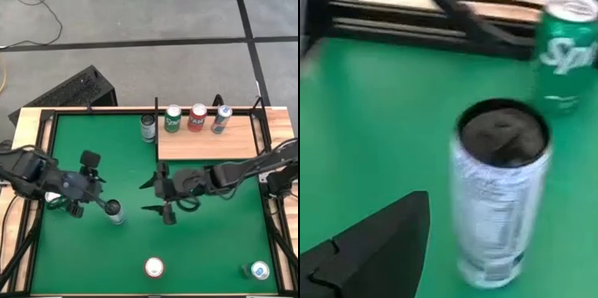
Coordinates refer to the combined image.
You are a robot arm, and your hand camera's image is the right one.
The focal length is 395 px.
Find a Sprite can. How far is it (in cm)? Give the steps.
Pixel: (565, 49)
Opposite edges: (534, 47), (595, 60)
Apparent size = sqrt((595 - 534)**2 + (60 - 47)**2) = 62 px
Actual size ~ 6.3 cm
Distance = focal length * actual size / apparent size = 395 * 6.3 / 62 = 40.1 cm
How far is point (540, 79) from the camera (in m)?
0.43
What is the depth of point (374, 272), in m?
0.07
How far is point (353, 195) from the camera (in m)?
0.37
